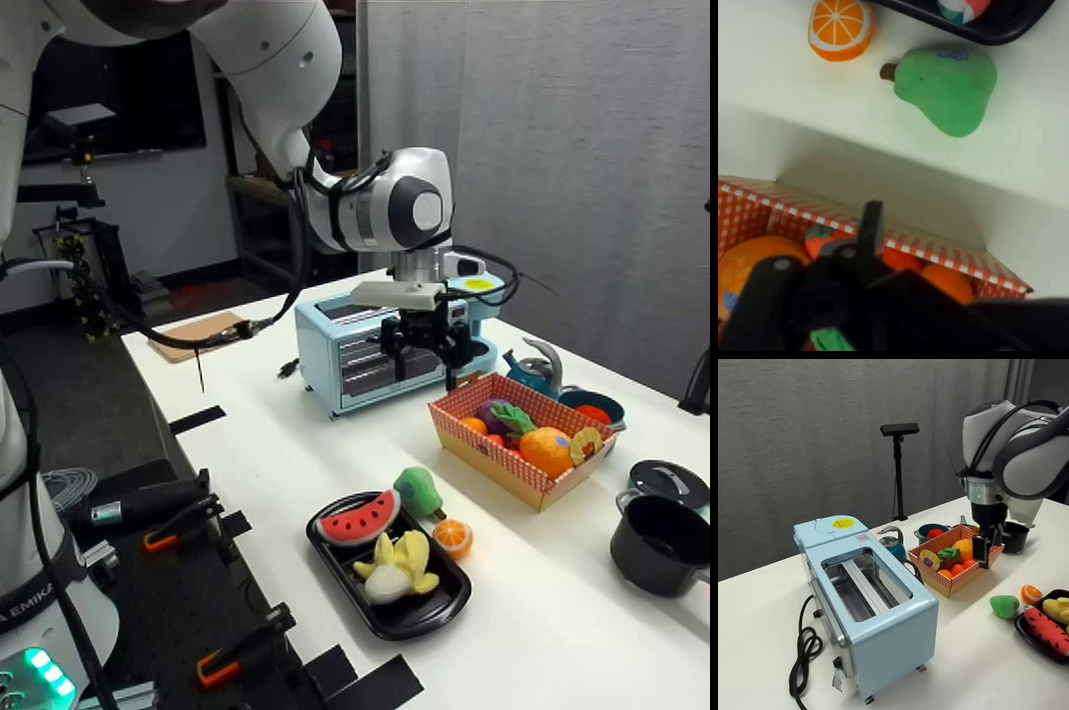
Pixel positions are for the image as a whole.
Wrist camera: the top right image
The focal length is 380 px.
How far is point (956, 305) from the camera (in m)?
0.09
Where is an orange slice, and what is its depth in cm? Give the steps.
Location: (839, 24)
Endpoints: (809, 23), (873, 31)
Apparent size = √((873 − 809)² + (31 − 23)²) = 64 px
True size ≈ 5.2 cm
Distance = focal length × true size ÷ apparent size = 380 × 5.2 ÷ 64 = 30.9 cm
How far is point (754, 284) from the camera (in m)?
0.10
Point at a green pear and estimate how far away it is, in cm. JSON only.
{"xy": [949, 87], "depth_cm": 27.9}
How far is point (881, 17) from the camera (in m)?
0.33
